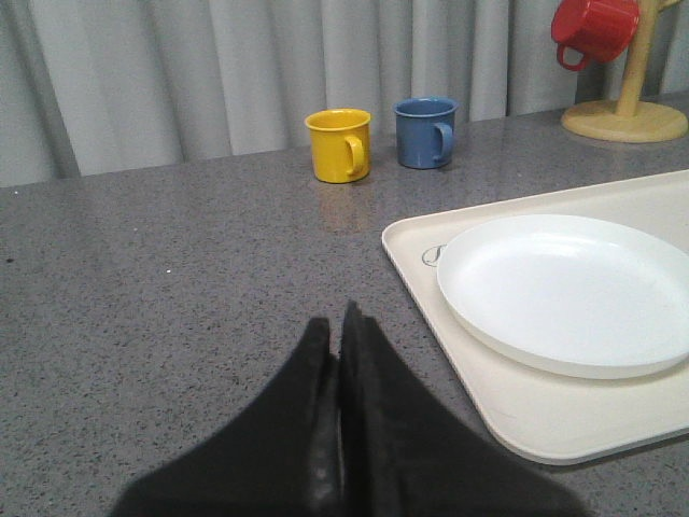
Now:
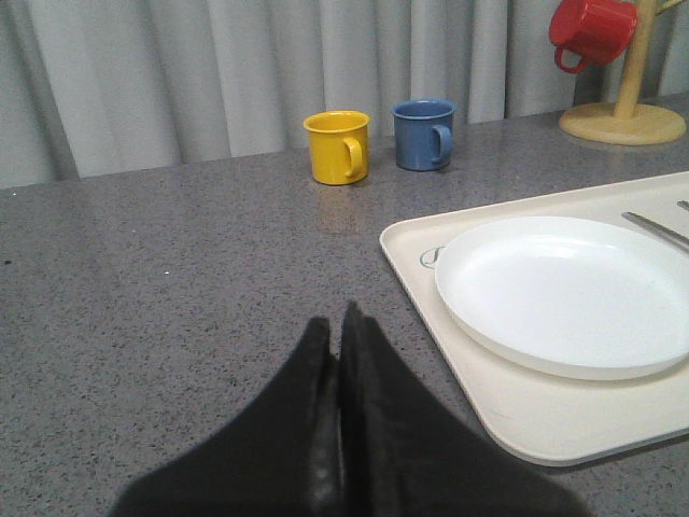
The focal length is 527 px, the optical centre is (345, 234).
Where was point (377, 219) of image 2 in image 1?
[378, 217]
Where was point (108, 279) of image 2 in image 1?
[110, 277]
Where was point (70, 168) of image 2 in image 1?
[71, 166]
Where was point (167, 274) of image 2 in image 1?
[169, 272]
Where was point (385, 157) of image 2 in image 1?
[387, 155]
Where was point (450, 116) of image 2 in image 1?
[452, 114]
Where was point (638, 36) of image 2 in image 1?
[641, 33]
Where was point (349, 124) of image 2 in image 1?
[350, 122]
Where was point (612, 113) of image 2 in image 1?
[614, 111]
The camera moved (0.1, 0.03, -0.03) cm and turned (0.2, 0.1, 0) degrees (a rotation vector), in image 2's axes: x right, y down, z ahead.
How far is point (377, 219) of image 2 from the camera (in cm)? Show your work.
Match in image 1: (378, 217)
Lens distortion: small
Corrected for the turn = (378, 217) rotated by (-0.2, -0.1, 0) degrees = (377, 219)
Shift in x = 377 - 377 = 0 px, too small to triangulate
Depth ~ 52.8 cm
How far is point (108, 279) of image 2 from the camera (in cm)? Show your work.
Match in image 1: (110, 277)
Lens distortion: small
Corrected for the turn = (110, 277) rotated by (-0.2, -0.1, 0) degrees = (109, 279)
Shift in x = 109 - 108 = 1 px, too small to triangulate
Depth ~ 46.4 cm
